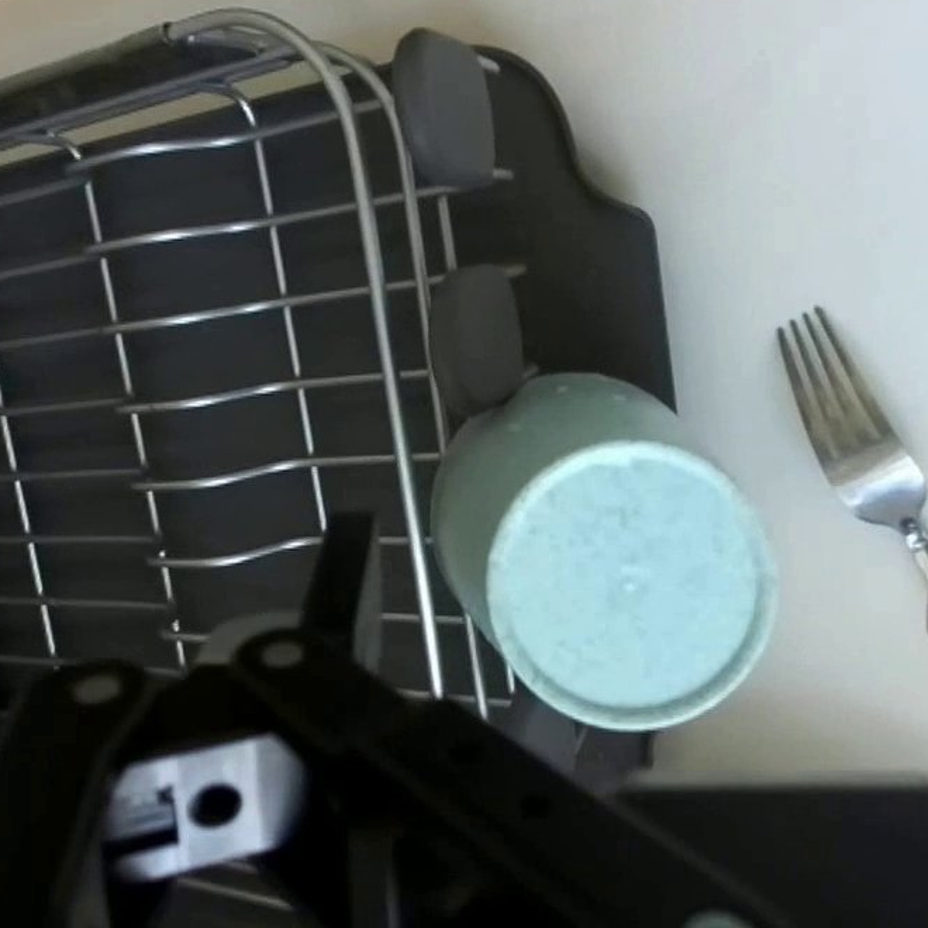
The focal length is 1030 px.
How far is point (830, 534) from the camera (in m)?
0.358
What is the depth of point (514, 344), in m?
0.304
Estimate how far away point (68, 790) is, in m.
0.092
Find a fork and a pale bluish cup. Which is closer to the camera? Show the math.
Fork: at (875, 475), depth ≈ 34.6 cm
Pale bluish cup: at (600, 542), depth ≈ 19.7 cm
Depths: 19.7 < 34.6
Closer to the camera: pale bluish cup
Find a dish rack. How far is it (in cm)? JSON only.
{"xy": [186, 211], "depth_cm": 40.6}
